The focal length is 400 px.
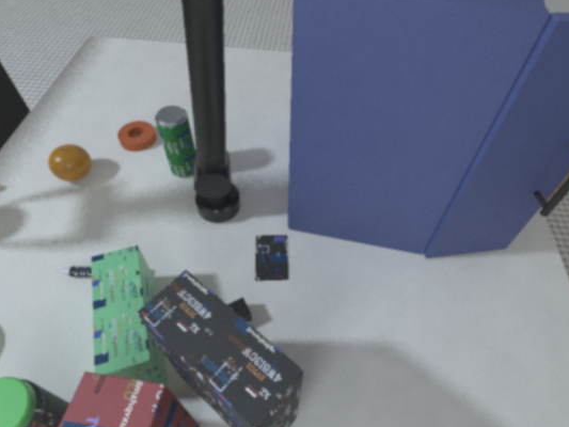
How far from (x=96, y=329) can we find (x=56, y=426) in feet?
0.34

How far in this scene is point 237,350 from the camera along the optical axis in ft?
1.19

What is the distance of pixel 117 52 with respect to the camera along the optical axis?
39.83 inches

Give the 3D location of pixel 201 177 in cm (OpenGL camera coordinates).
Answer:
(-12.6, 5.4, -61.2)

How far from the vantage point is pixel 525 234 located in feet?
2.27

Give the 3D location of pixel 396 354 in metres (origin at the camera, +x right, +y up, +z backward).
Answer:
(0.160, -0.201, -0.569)

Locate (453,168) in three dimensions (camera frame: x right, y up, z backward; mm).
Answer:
(216, 58, -500)

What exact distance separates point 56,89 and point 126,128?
9.76 inches

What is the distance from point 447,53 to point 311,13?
142 mm

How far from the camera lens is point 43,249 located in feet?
2.20

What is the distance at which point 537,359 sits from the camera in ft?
1.85

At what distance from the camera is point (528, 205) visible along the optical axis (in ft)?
1.86

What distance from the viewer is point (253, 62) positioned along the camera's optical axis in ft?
3.27

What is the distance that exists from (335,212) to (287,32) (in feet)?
7.42

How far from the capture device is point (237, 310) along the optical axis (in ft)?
1.90

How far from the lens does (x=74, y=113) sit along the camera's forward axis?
0.87 m
